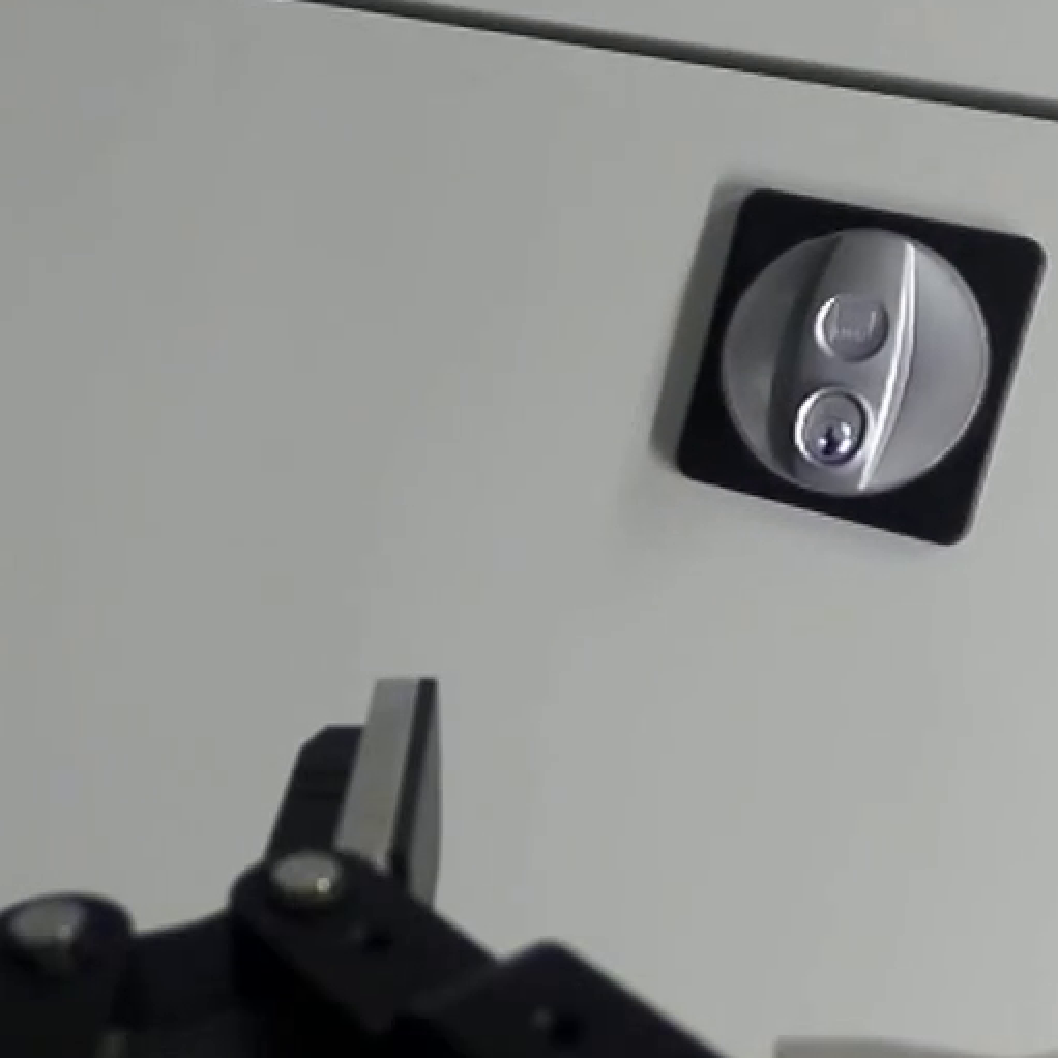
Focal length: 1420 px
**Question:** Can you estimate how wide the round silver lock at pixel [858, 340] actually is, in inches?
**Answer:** 2.9

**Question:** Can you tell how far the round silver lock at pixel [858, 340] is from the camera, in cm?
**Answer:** 39.1

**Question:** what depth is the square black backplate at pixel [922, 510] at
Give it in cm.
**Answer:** 39.7

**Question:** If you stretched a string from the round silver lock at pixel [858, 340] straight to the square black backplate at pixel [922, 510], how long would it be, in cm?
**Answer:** 5.1

